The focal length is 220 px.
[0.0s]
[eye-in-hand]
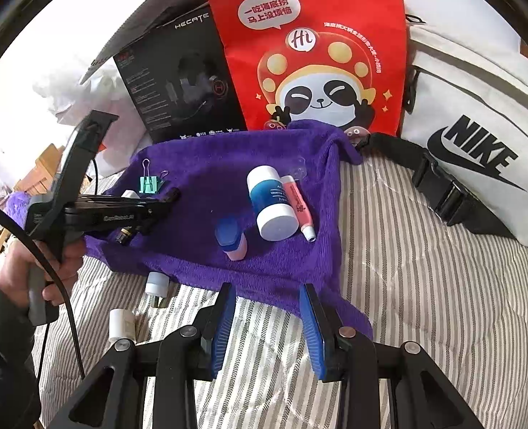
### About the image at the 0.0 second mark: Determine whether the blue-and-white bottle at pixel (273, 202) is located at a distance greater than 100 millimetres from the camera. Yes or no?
Yes

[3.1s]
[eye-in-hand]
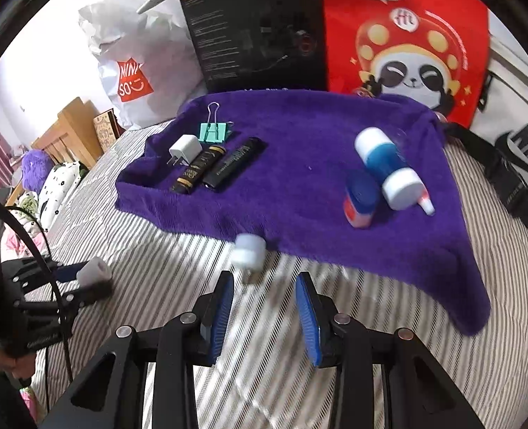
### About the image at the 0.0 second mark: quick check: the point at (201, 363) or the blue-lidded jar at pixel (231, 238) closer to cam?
The point at (201, 363)

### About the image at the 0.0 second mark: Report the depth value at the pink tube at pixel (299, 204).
216 millimetres

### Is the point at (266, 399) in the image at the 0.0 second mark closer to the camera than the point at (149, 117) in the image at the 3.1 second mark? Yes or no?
Yes

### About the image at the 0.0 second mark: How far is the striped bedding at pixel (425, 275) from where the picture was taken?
155 millimetres

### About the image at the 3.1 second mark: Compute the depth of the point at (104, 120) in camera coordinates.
570 millimetres

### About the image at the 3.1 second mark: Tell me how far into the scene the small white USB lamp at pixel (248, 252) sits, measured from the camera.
142 millimetres

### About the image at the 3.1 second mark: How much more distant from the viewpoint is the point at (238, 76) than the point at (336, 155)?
89 millimetres

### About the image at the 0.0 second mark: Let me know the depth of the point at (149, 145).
413 millimetres

